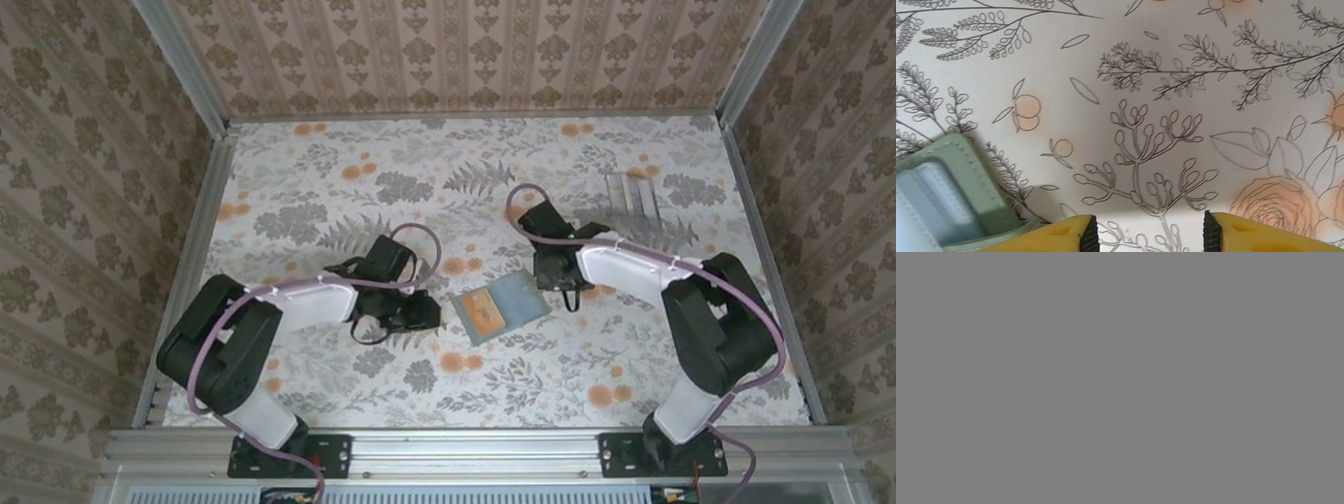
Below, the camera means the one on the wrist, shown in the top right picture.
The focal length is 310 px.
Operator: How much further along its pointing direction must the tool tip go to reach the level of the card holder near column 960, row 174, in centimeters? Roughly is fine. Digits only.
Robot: 2
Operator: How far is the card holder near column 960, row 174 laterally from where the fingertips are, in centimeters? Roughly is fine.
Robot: 7 left
